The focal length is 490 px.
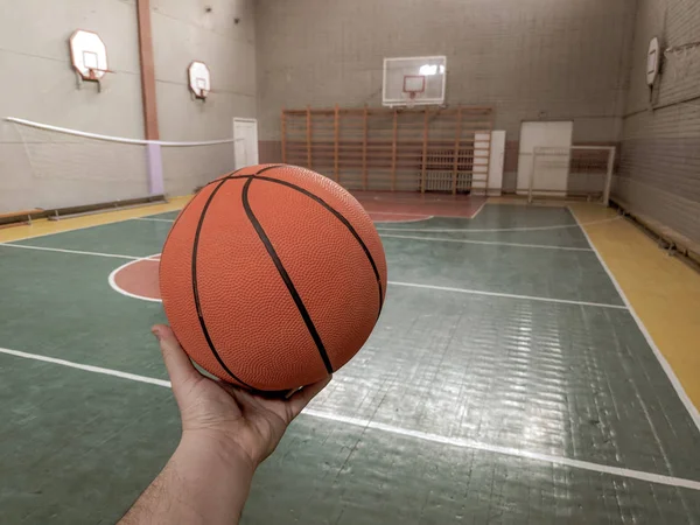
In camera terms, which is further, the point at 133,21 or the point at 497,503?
the point at 133,21

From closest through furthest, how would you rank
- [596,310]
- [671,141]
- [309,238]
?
1. [309,238]
2. [596,310]
3. [671,141]

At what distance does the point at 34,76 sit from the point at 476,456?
896cm

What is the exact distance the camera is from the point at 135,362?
3.04m

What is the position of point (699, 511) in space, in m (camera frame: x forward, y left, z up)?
(1.86, -1.31, -0.93)

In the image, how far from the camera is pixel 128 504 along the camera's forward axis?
185 cm

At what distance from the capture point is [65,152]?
8.71 m

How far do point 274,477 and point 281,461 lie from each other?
4.4 inches

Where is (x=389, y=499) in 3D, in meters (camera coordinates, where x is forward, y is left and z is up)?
(1.90, -0.15, -0.91)

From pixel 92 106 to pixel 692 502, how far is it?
10147mm

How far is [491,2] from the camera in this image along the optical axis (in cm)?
1247

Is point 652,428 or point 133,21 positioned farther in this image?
point 133,21

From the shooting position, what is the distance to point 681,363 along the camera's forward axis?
307cm

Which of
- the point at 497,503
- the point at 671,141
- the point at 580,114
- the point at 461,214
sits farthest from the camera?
the point at 580,114

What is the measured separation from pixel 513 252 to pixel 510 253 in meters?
0.09

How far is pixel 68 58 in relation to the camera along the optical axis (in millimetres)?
8516

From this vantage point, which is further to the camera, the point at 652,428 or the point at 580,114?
the point at 580,114

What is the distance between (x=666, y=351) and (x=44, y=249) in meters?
6.42

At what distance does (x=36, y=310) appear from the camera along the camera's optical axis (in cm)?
388

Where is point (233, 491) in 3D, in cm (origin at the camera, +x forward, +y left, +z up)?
(106, 25, -49)

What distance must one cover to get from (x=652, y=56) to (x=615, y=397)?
28.3 feet

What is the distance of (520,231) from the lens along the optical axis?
7621 mm

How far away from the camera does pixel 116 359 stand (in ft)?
10.1
